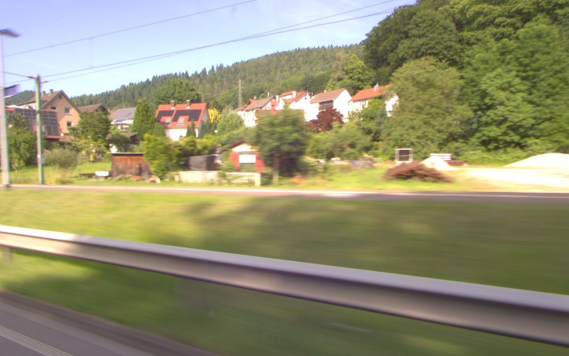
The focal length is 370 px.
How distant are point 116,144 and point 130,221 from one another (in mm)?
58811

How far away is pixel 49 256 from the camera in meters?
5.80

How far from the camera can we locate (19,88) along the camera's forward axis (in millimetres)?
10424

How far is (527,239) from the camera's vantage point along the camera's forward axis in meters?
4.81

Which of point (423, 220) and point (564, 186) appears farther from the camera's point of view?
point (564, 186)

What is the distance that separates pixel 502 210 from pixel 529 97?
6318cm

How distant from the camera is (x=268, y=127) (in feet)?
76.5

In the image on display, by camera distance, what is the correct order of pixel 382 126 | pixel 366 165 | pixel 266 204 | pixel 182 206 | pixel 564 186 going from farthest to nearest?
1. pixel 382 126
2. pixel 366 165
3. pixel 564 186
4. pixel 182 206
5. pixel 266 204

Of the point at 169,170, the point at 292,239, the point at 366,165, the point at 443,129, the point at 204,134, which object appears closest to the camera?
the point at 292,239

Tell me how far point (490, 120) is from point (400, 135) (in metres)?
13.6

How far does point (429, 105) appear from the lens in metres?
63.5

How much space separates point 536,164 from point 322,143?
27.7 metres

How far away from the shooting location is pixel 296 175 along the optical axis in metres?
24.7

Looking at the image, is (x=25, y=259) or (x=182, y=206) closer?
(x=25, y=259)

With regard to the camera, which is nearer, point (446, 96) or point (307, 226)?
point (307, 226)

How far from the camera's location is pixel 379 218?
5712 mm

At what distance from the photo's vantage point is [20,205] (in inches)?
354

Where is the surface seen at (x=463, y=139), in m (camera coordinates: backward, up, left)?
(-69.01, 6.61, -32.15)

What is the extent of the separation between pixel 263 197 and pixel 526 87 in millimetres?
62983

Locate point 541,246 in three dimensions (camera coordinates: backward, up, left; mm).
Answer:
(-4679, -793, -3102)

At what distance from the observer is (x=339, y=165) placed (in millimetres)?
32714

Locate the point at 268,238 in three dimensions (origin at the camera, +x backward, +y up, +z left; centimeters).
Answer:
(-573, -89, 26)

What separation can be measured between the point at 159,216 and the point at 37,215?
348cm
